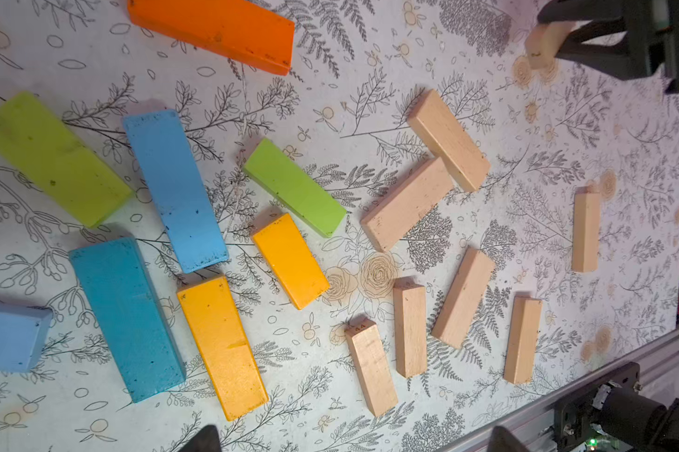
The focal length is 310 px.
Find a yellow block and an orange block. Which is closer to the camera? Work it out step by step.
Yellow block: at (208, 305), depth ≈ 19.7 cm
Orange block: at (174, 4), depth ≈ 17.6 cm
Depths: 17.6 < 19.7
Closer to the camera: orange block
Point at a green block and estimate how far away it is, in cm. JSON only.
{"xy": [22, 130], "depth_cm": 15.3}
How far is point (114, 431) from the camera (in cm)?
19.4
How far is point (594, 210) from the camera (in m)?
0.374
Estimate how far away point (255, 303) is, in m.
0.225
